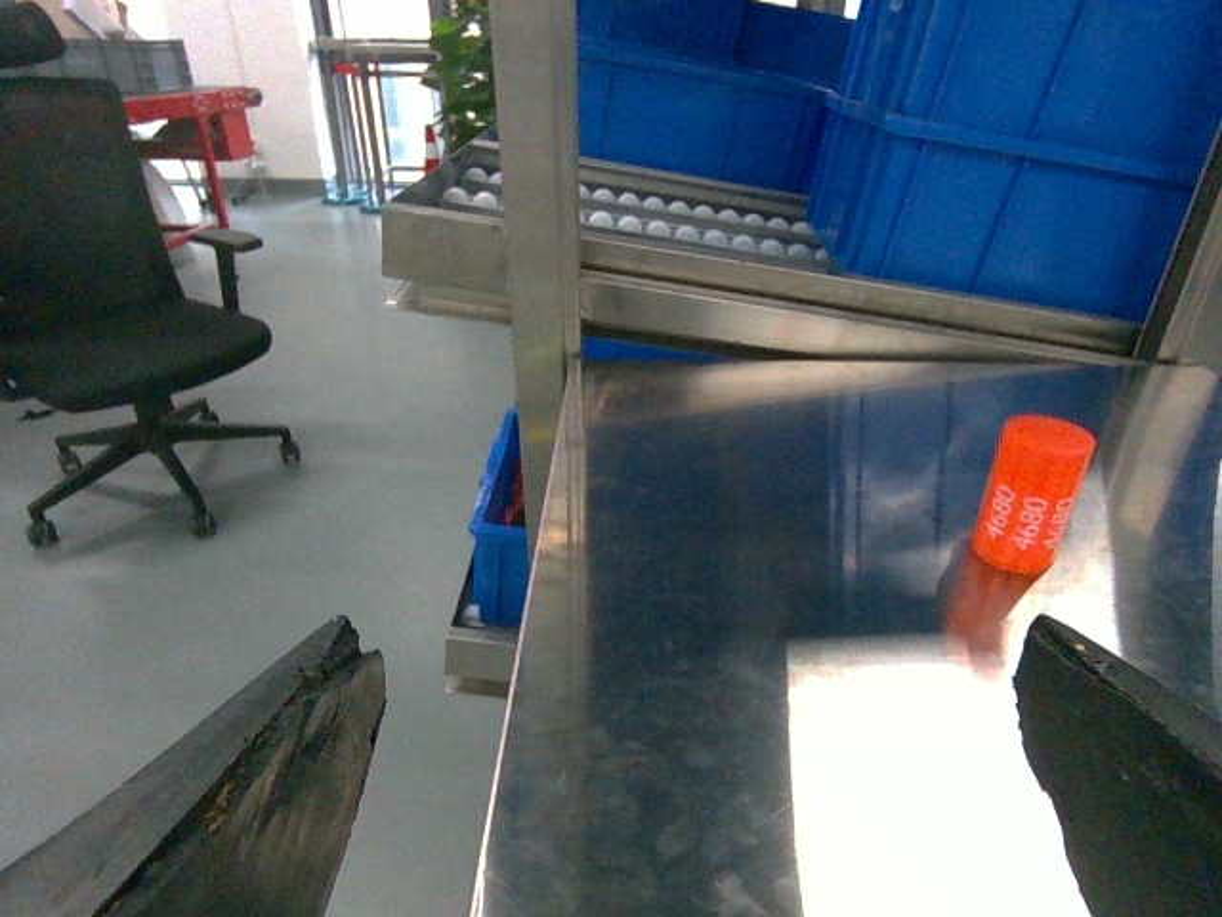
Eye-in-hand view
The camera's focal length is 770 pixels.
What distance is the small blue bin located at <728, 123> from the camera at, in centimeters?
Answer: 114.9 centimetres.
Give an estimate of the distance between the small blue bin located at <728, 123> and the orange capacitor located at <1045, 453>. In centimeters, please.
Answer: 90.5 centimetres.
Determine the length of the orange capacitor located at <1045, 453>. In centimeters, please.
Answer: 9.2 centimetres.
